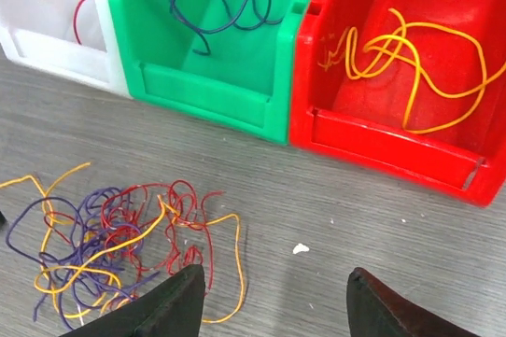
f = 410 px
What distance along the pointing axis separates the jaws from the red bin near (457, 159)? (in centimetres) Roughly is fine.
8 centimetres.
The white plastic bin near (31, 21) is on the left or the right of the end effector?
Left.
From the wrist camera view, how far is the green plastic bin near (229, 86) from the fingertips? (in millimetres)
145 millimetres.
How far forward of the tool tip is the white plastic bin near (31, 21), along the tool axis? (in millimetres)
238 millimetres.
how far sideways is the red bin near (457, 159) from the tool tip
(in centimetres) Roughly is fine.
Right: 10 centimetres.
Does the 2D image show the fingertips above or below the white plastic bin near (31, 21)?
Below.
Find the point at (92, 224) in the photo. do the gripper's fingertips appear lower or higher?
Lower.
